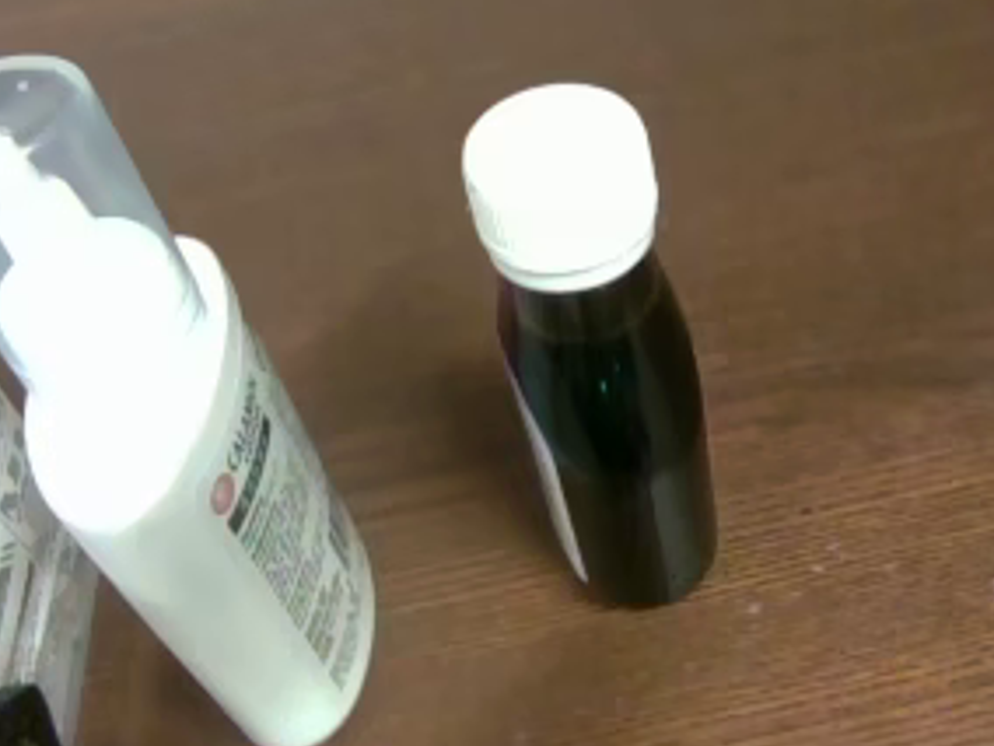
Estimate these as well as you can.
* **camera depth of the white cap at <558, 162>:** 0.178 m
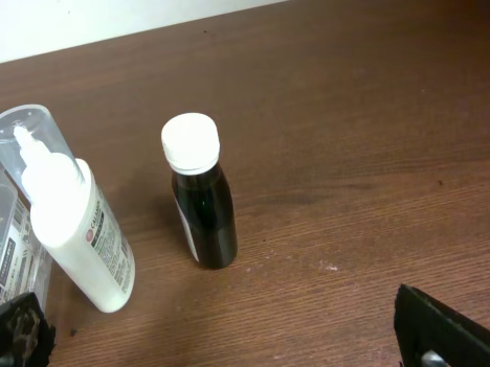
* **camera depth of the white bottle at <75, 226>:** 0.168 m
